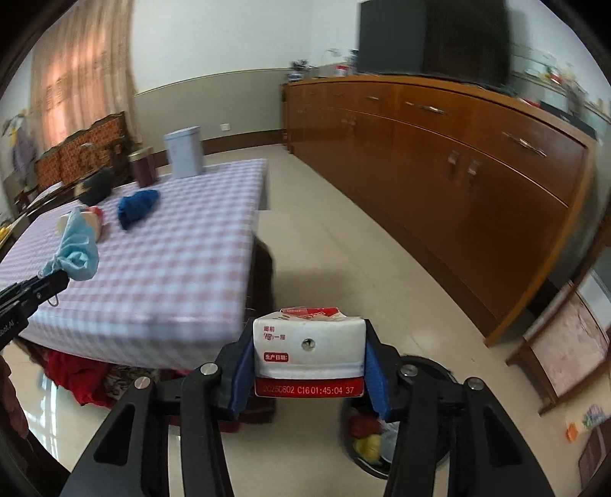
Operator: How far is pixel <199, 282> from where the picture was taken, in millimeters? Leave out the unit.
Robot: 238
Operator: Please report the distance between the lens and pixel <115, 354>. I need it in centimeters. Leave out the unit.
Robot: 20.5
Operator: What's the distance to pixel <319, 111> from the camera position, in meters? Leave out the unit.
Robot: 1.408
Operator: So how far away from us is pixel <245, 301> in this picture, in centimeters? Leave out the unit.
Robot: 22.8
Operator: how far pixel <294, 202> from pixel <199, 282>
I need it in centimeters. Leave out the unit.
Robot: 120.2
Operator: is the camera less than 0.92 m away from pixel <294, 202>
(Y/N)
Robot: N
